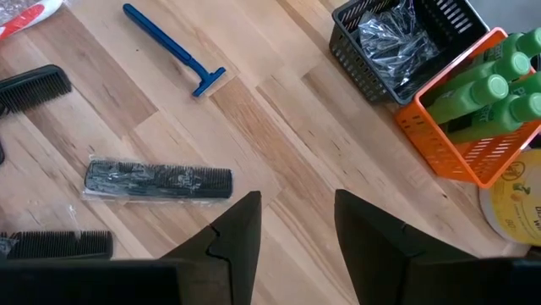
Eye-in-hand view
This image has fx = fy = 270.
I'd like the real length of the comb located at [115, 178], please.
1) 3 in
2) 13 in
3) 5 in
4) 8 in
3)
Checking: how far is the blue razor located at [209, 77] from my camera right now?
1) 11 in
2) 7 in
1)
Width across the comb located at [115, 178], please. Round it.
1 in
